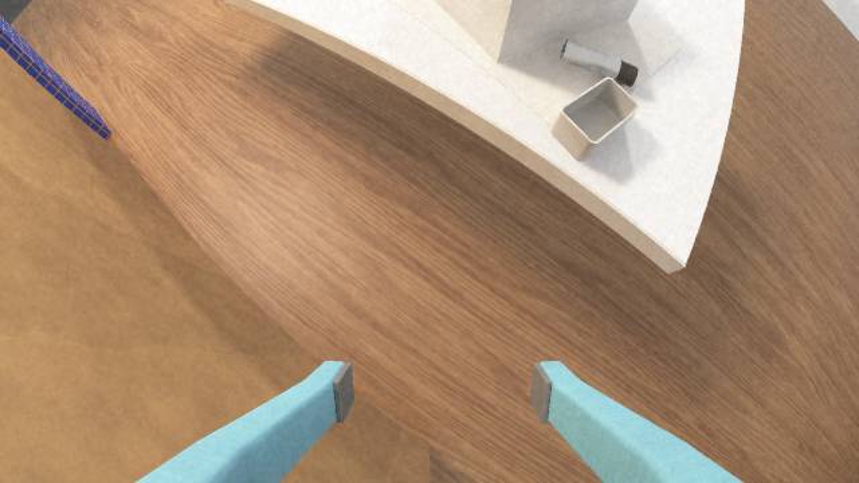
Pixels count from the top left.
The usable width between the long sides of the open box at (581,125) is 3.4 cm.
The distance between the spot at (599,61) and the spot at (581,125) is 6.8 cm.
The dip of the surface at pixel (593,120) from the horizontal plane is 0 deg.
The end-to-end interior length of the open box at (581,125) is 6.5 cm.
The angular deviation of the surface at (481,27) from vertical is 0 deg.
